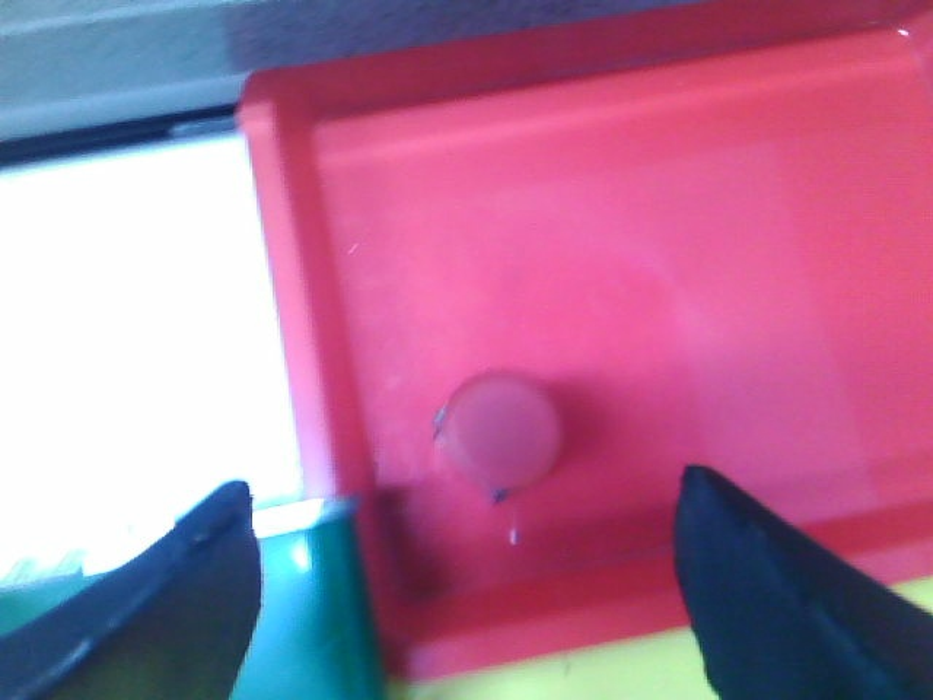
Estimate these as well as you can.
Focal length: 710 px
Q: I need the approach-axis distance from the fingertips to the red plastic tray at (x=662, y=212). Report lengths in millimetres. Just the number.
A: 212
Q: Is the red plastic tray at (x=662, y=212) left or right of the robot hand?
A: right
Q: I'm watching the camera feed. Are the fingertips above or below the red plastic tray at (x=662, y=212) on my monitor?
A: below
